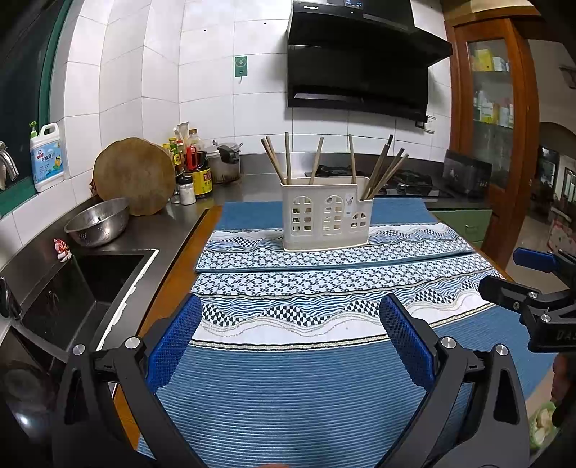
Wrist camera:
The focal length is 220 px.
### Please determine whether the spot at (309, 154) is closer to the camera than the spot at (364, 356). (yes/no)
no

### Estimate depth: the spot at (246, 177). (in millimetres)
1167 mm

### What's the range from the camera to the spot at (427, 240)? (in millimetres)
487 mm

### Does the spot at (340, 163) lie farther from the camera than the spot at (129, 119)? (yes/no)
yes

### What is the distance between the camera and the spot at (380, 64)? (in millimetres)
922 mm

